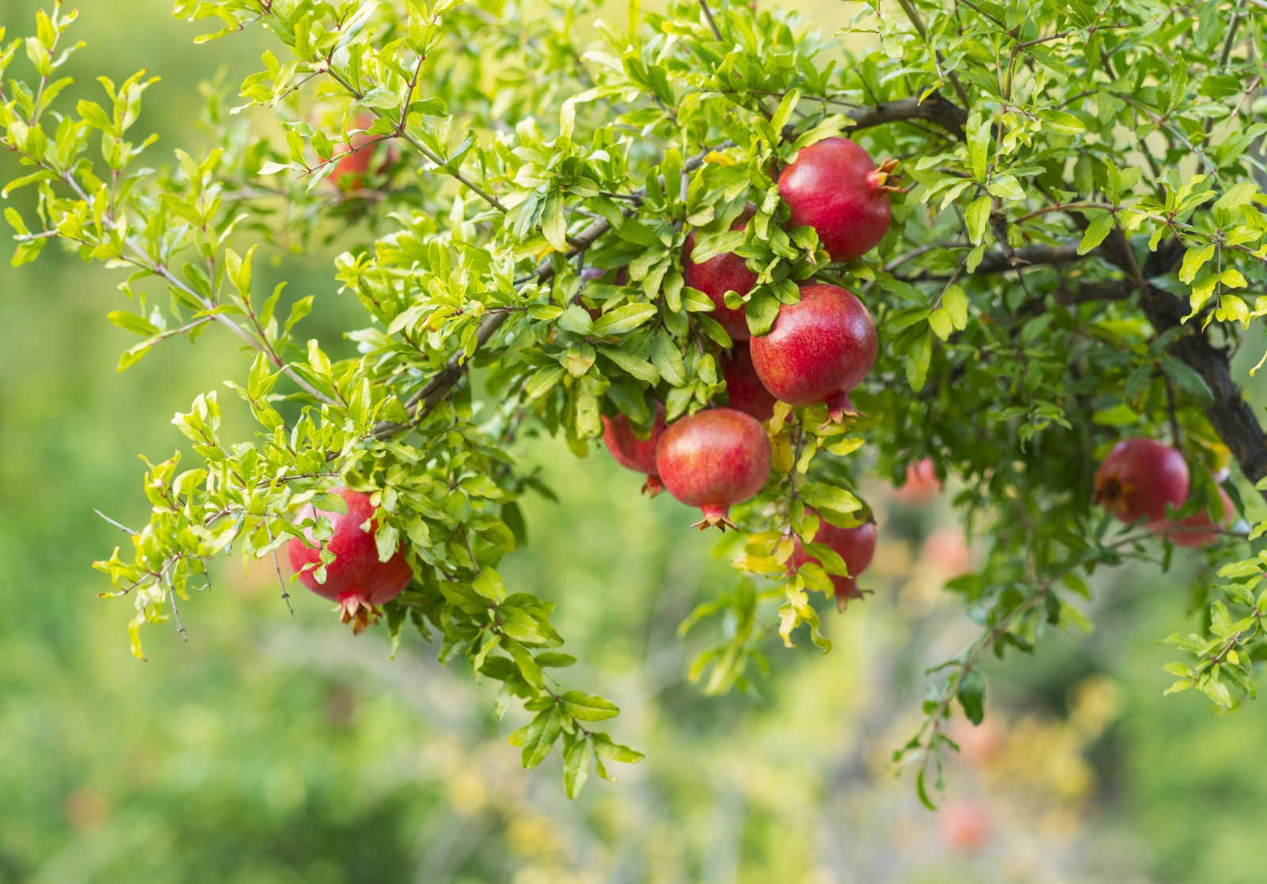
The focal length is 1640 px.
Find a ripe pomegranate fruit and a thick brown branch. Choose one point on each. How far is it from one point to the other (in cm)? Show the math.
Ripe pomegranate fruit: at (351, 562), depth ~ 100.8 cm
Thick brown branch: at (597, 226), depth ~ 104.0 cm
Difference in the image plane ~ 25.9 cm
Depth difference = 104.0 - 100.8 = 3.2 cm
Distance = sqrt(difference in the image plane**2 + depth difference**2) = sqrt(25.9**2 + 3.2**2) = 26.1 cm
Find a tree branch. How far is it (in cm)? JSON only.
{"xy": [500, 317], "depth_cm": 101.7}
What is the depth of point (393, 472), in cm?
99.2
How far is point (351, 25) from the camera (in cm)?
95.5
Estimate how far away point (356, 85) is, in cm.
96.6
